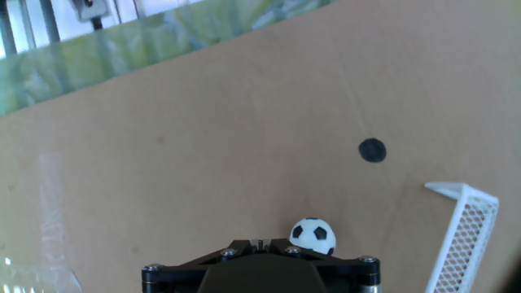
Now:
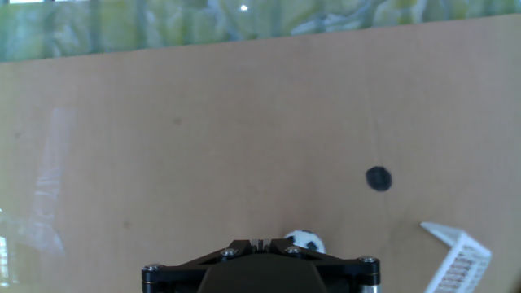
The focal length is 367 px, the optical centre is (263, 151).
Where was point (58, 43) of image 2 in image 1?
[30, 92]
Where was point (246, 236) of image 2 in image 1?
[253, 236]
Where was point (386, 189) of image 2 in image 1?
[382, 159]
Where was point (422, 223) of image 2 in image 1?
[426, 184]
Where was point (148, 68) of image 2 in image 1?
[121, 96]
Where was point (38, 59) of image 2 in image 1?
[14, 111]
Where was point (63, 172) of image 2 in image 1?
[63, 215]
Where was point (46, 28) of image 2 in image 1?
[15, 80]
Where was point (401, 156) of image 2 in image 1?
[388, 123]
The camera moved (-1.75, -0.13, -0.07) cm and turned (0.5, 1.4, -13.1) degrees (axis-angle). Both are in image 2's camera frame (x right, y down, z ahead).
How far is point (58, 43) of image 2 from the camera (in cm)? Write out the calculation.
Same point in image 1: (30, 92)
Lens distortion: small
Without the rotation = (30, 92) rotated by (-0.5, -1.4, 13.1) degrees = (37, 41)
Parallax in x = 37 - 58 = -21 px
Pixels from centre = 37 - 263 = -226 px
Depth = (focal length * move right - pixels from centre * move ahead) / parallax = (367 * (-1.75) - (-226) * (-0.07)) / (-21) = (-642.25 - 15.82) / (-21) = -658.07 / (-21) = 31.3 cm
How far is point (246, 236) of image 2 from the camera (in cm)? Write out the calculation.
Same point in image 1: (253, 236)
Lens distortion: small
Without the rotation = (253, 236) rotated by (-0.5, -1.4, 13.1) degrees = (225, 234)
Parallax in x = 225 - 246 = -21 px
Pixels from centre = 225 - 263 = -38 px
Depth = (focal length * move right - pixels from centre * move ahead) / parallax = (367 * (-1.75) - (-38) * (-0.07)) / (-21) = (-642.25 - 2.66) / (-21) = -644.91 / (-21) = 30.7 cm
